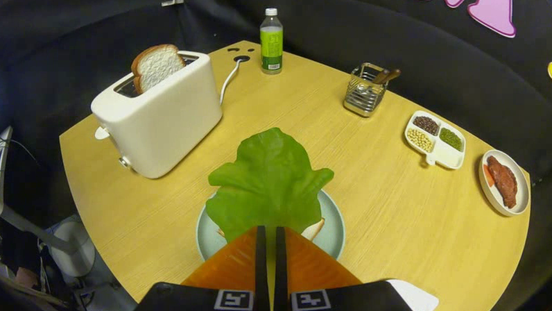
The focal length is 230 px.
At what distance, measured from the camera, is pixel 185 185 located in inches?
14.17

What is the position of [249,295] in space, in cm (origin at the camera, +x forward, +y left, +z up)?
(6.8, 1.0, -5.9)

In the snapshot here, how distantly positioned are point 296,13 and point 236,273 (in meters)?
0.78

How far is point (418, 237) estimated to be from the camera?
28.5cm

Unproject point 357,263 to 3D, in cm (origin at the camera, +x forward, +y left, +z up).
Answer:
(27.2, -11.3, -17.6)

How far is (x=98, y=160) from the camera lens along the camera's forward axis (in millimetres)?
390

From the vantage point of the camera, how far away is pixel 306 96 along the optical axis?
534mm

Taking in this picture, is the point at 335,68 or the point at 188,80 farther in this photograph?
the point at 335,68

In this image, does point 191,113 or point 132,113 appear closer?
point 132,113

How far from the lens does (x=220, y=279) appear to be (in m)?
0.09

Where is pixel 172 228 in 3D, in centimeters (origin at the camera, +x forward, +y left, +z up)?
(30.7, 15.7, -13.1)

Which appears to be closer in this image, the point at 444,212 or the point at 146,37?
the point at 444,212

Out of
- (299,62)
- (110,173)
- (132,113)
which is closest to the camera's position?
(132,113)

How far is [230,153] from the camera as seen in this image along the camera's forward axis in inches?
16.06

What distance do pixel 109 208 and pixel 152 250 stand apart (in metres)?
0.13

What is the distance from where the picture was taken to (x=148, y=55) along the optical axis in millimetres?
268

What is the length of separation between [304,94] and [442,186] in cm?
39.7

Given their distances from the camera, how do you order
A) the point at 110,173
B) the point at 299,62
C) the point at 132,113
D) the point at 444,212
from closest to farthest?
the point at 132,113 < the point at 444,212 < the point at 110,173 < the point at 299,62

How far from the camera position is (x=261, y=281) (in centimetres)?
8.5

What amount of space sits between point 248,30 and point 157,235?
0.84 meters

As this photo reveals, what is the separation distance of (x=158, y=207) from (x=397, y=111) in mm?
563

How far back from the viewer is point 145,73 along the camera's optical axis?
0.905 ft

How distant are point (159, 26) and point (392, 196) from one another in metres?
1.08
